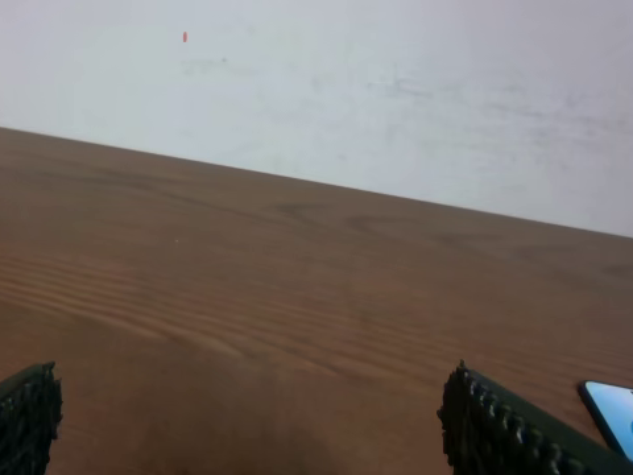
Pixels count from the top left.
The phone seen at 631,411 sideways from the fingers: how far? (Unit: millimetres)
274 millimetres right, approximately.
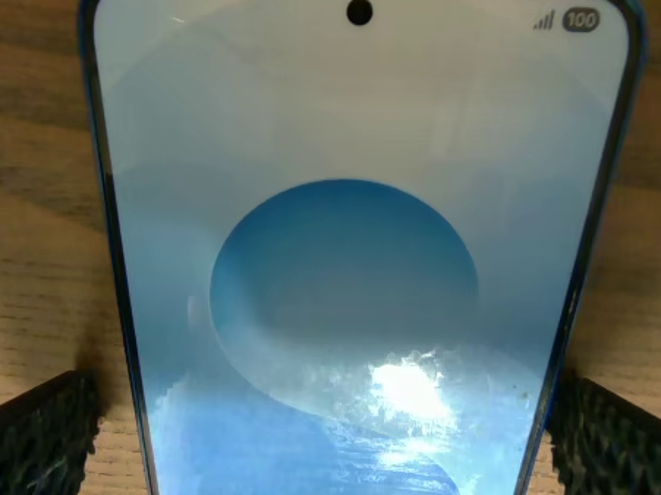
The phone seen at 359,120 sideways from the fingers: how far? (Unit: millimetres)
5 millimetres right, approximately.
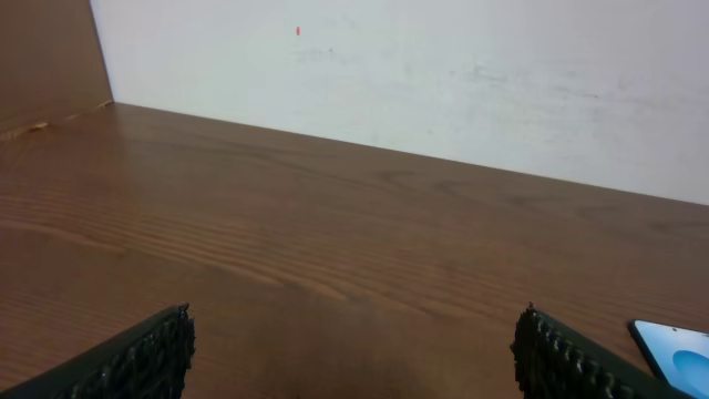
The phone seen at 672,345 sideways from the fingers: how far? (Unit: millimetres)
273 millimetres right, approximately.
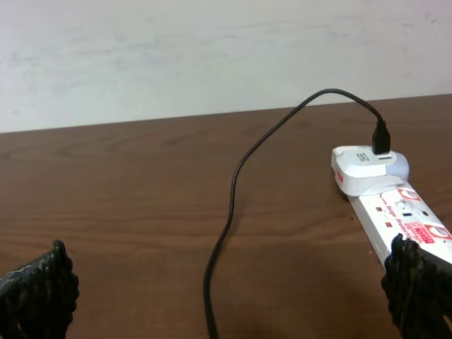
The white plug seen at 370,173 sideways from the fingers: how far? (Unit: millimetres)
146 millimetres right, approximately.
